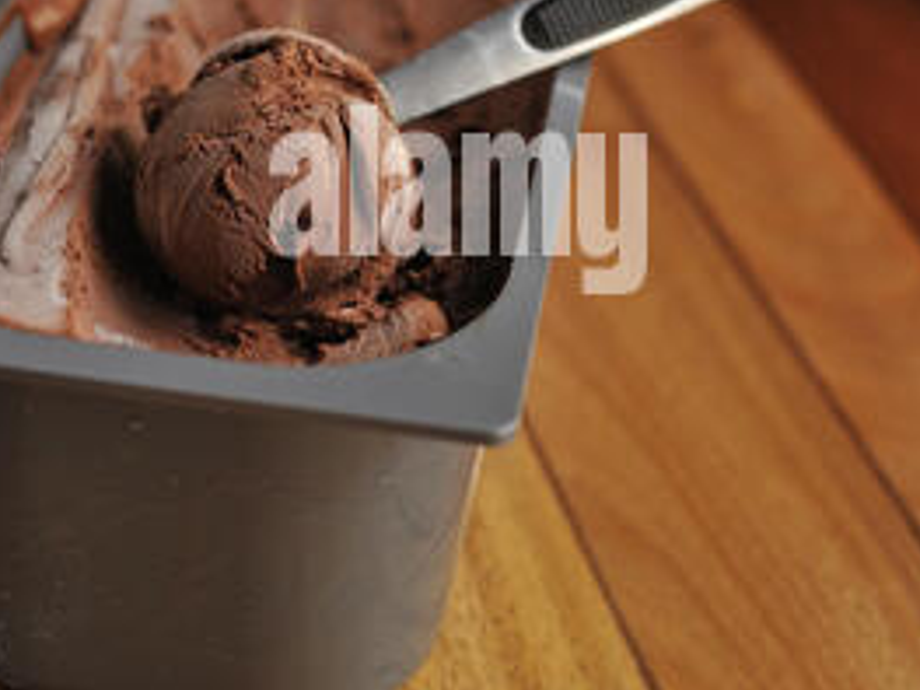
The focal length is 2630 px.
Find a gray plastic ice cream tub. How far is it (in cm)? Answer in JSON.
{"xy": [180, 446], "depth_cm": 55.9}
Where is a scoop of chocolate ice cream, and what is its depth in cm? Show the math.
Pixel: (243, 187)
Edge pixels: (264, 313), (285, 33)
Size in pixels = sqrt((285 - 264)**2 + (313 - 33)**2) = 281 px
True size ~ 6.4 cm
Depth = focal length * true size / size in pixels = 2630 * 6.4 / 281 = 59.9 cm
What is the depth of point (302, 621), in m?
0.596
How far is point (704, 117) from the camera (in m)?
0.844
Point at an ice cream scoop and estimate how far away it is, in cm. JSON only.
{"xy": [327, 89], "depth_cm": 61.2}
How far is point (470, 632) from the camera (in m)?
0.656
